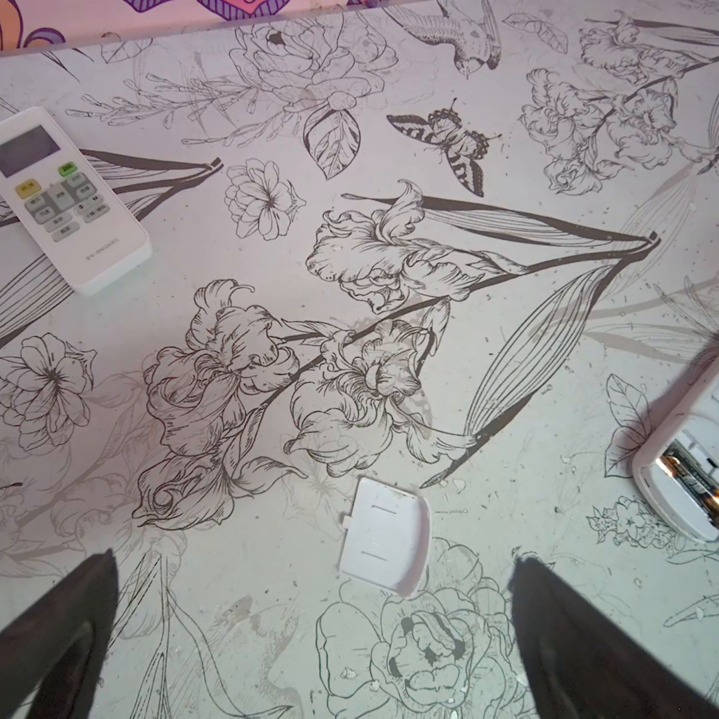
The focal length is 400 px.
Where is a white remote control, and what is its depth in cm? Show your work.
Position in the image: (65, 203)
Edge pixels: (23, 224), (94, 170)
Span in the image = sqrt((94 - 23)^2 + (224 - 170)^2) = 89 px
True span ≈ 5.3 cm
Distance = focal length * true span / span in the image = 400 * 5.3 / 89 = 23.8 cm
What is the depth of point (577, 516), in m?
0.240
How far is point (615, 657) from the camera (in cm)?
6.4
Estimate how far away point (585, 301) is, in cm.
29.1
